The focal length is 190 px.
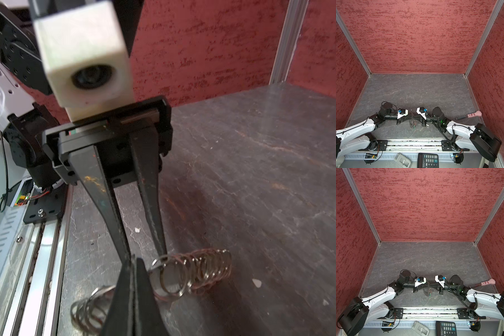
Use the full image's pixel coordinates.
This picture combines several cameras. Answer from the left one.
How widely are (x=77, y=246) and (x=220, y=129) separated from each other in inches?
16.15

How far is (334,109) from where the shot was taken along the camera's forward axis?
1.819 ft

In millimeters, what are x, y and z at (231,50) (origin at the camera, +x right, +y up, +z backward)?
(198, 366, -671)

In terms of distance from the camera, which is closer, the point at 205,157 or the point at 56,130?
the point at 56,130

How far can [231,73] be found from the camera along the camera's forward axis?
720 mm

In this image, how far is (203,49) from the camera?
63.7 cm

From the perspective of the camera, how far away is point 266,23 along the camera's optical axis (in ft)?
2.18

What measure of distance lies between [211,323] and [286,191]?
0.23 metres

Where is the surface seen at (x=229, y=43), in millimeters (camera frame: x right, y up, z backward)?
(190, 380, -657)

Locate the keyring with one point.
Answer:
(199,270)

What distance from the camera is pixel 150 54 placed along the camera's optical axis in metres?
0.59

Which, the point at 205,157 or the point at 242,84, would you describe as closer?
the point at 205,157

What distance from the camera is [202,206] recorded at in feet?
1.07

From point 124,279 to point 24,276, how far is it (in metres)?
0.26

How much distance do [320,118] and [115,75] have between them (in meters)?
0.58

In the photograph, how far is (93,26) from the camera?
0.06 meters

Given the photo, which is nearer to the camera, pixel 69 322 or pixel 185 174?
pixel 69 322

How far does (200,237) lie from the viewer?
286 mm
